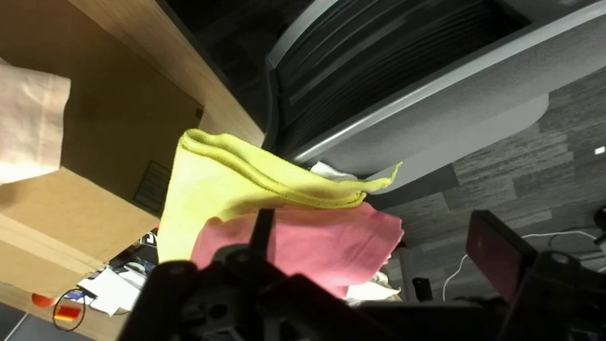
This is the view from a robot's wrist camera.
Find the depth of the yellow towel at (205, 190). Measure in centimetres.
30.1 centimeters.
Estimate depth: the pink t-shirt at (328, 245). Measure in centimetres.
23.4 centimeters.
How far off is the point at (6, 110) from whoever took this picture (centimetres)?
37.0 centimeters.
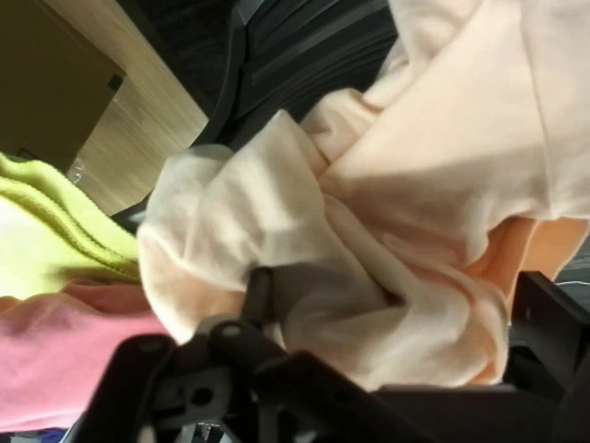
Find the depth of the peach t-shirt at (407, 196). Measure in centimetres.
16.9 centimeters.
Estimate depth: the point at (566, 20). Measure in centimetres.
14.7 centimeters.
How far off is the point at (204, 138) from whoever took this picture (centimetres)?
57.7 centimeters.
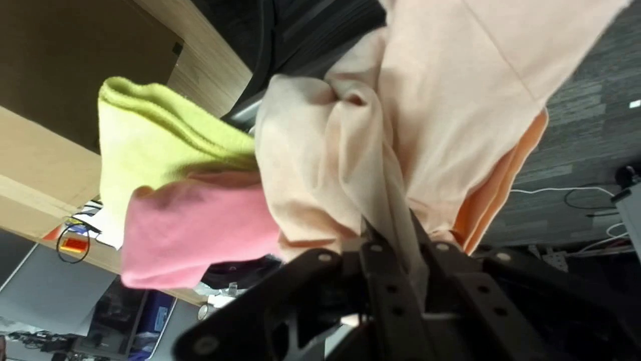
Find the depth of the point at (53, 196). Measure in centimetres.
51.4 centimeters.
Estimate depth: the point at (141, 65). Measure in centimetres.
52.0 centimeters.
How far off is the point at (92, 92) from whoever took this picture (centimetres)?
45.0 centimeters.
